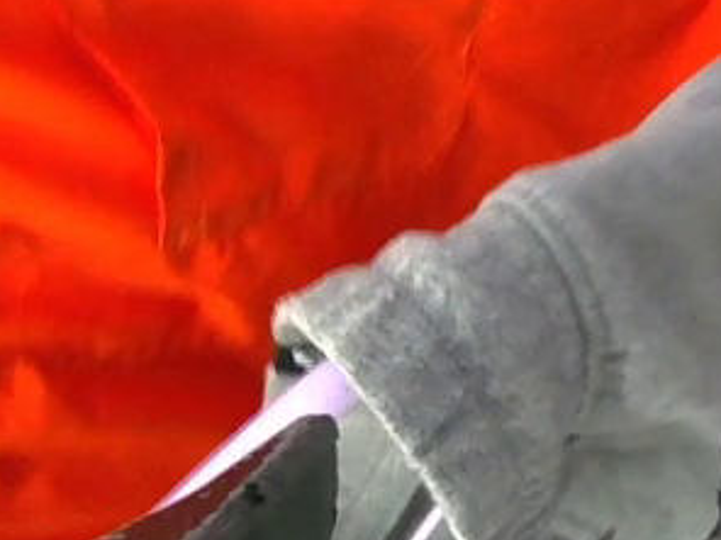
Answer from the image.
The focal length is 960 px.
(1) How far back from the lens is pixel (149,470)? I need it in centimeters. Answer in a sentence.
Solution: The camera is separated from pixel (149,470) by 44.4 centimeters.
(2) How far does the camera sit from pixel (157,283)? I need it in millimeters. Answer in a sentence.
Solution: From where the picture was taken, pixel (157,283) is about 402 millimeters away.
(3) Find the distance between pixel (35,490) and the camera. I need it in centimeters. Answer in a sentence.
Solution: The depth of pixel (35,490) is 41.9 centimeters.
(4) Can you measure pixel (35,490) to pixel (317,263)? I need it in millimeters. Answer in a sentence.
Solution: Pixel (317,263) lies at a distance from pixel (35,490) of about 149 millimeters.
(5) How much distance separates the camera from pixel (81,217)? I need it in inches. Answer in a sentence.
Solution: From where the picture was taken, pixel (81,217) is about 14.7 inches away.
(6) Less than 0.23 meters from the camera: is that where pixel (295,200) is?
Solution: no
